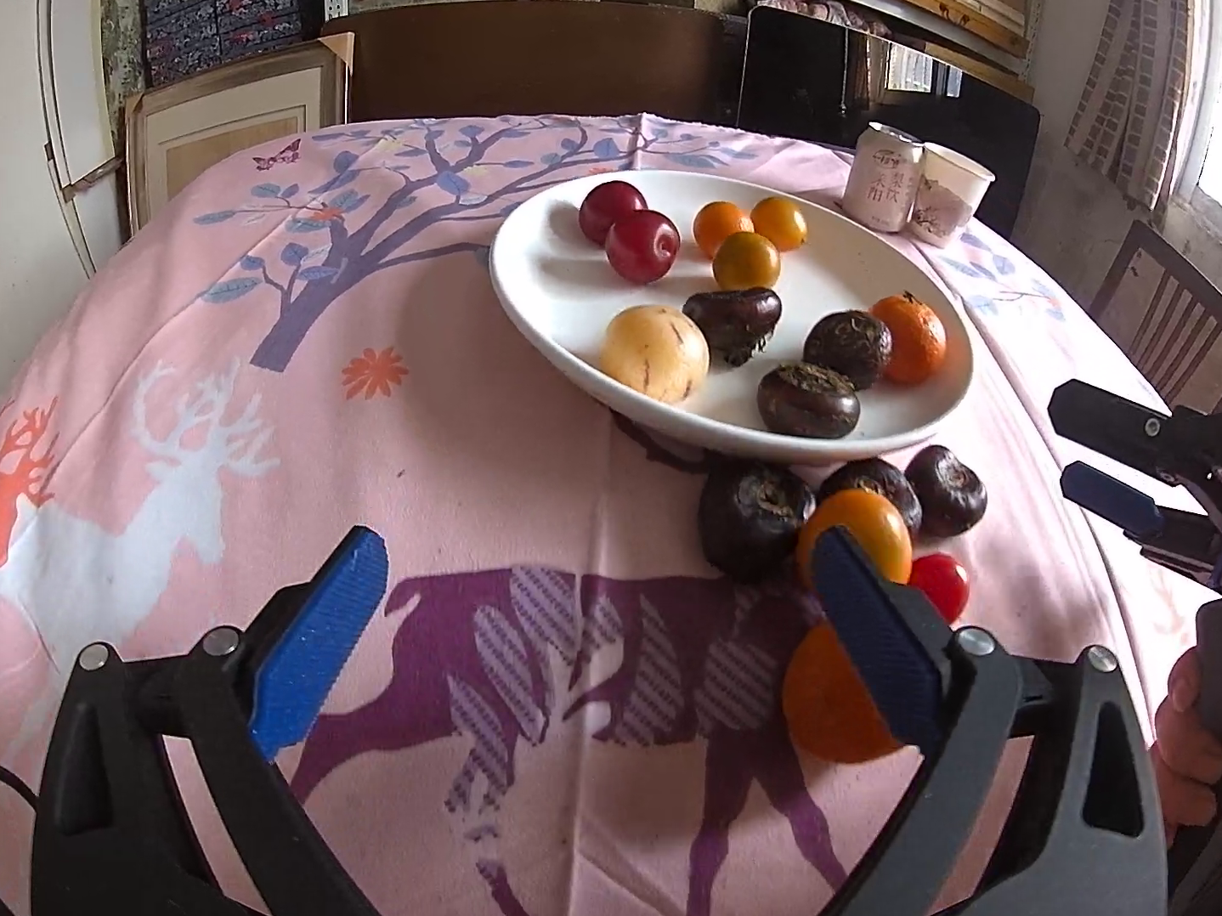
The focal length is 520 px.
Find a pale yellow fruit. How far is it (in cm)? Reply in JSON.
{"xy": [653, 352], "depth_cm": 18.6}
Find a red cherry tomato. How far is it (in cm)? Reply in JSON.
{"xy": [644, 240], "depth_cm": 26.0}
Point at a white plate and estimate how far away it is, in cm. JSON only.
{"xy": [559, 290], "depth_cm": 26.1}
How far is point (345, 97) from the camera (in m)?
0.89
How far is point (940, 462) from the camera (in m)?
0.18
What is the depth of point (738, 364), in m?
0.23
